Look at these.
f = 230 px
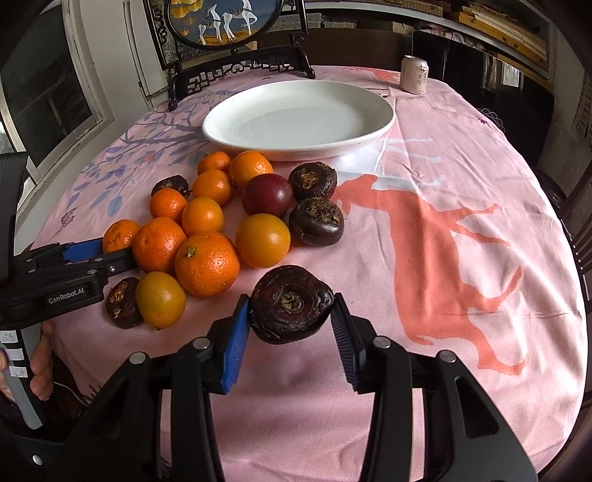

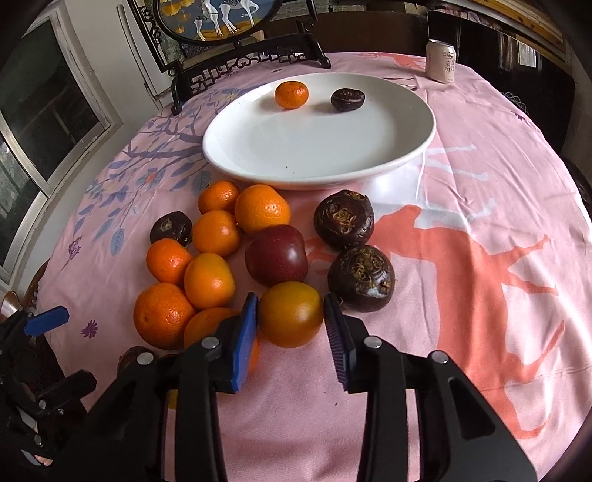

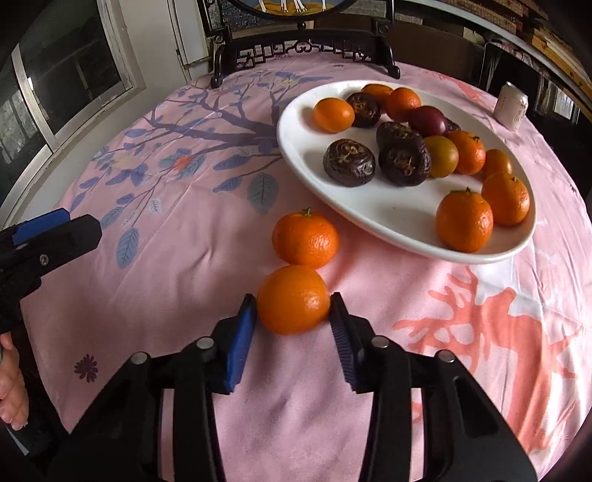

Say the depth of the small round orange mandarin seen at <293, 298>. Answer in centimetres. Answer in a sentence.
In this image, the depth of the small round orange mandarin seen at <293, 298> is roughly 9.9 centimetres.
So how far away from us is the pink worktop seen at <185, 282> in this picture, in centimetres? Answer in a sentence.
From where the picture was taken, the pink worktop seen at <185, 282> is about 13.7 centimetres away.
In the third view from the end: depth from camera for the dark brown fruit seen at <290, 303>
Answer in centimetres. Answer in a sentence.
The image puts the dark brown fruit seen at <290, 303> at a depth of 10.6 centimetres.
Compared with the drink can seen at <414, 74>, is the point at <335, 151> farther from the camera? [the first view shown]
no
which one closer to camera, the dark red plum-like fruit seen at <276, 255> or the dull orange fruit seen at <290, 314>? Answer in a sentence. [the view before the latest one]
Between the dark red plum-like fruit seen at <276, 255> and the dull orange fruit seen at <290, 314>, the lens is nearest to the dull orange fruit.
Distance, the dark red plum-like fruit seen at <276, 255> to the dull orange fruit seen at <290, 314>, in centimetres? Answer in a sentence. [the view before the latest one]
In the real scene, the dark red plum-like fruit seen at <276, 255> and the dull orange fruit seen at <290, 314> are separated by 3.4 centimetres, point to point.
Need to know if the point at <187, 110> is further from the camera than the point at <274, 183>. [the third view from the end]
yes
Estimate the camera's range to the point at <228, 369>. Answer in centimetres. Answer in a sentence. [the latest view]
The point at <228, 369> lies at roughly 6.9 centimetres from the camera.
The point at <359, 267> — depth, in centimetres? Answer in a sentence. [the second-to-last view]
The point at <359, 267> appears at a camera distance of 11.9 centimetres.
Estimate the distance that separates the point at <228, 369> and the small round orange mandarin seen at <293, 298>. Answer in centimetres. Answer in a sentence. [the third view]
In the real scene, the point at <228, 369> and the small round orange mandarin seen at <293, 298> are separated by 4.3 centimetres, point to point.
